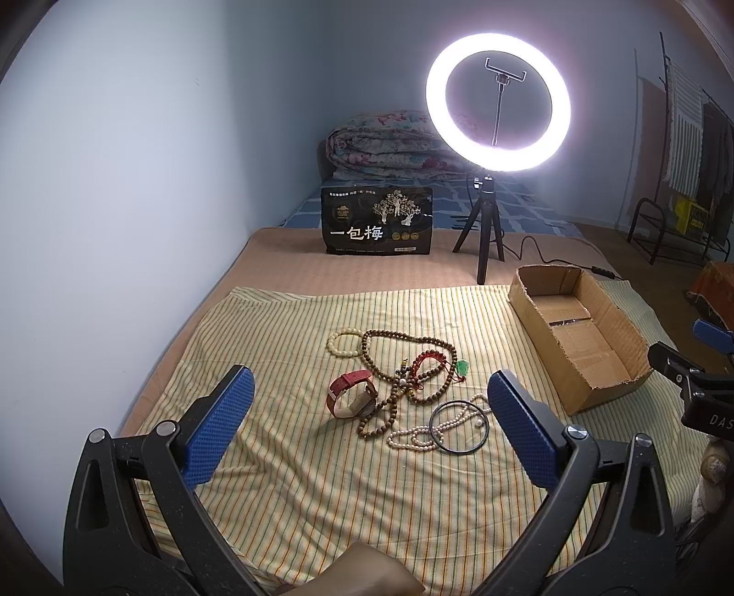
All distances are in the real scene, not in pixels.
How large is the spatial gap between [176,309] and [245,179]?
37.9cm

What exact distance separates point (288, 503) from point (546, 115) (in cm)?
65.0

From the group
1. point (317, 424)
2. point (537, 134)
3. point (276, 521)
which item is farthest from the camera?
point (537, 134)

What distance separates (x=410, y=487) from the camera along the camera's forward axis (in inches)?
9.19

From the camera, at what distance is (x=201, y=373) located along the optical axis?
1.156 feet

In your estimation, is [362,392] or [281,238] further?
[281,238]

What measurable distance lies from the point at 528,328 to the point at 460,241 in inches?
10.98

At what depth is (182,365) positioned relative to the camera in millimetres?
357

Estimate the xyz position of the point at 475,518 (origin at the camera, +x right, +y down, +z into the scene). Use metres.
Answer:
(0.105, 0.224, 0.193)

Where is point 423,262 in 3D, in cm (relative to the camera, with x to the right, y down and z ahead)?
(11.7, -5.6, 58.7)

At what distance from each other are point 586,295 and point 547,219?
539 mm

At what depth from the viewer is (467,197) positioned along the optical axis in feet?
3.281

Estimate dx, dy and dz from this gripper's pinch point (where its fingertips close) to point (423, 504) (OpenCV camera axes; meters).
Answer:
(0.055, 0.177, 0.084)

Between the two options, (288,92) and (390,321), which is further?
(288,92)

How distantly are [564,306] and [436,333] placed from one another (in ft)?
0.849

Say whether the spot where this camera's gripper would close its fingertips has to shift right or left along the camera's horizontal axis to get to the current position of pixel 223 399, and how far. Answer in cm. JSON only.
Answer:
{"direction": "left", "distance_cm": 4.8}

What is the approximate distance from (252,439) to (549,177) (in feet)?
6.834

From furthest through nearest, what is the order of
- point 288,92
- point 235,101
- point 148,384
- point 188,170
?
1. point 288,92
2. point 235,101
3. point 188,170
4. point 148,384

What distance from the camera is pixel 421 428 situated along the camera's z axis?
0.289 metres

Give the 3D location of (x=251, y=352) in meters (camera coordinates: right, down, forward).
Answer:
(-0.173, 0.094, 0.389)

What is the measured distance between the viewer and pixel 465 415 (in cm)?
29.6

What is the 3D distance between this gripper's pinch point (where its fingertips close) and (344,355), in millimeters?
261

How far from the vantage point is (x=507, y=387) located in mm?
87

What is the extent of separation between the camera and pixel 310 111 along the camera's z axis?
1003 mm

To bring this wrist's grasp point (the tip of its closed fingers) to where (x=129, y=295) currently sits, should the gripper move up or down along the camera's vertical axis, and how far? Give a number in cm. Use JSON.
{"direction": "up", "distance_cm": 2.6}

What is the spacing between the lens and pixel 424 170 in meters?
1.189
